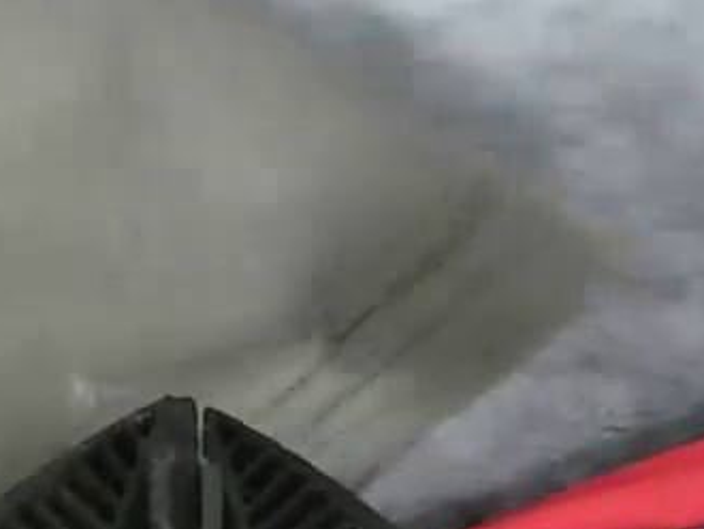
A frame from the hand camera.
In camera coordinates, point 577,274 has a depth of 15 centimeters.
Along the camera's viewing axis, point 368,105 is 14 centimeters out.
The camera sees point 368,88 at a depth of 13 centimeters.
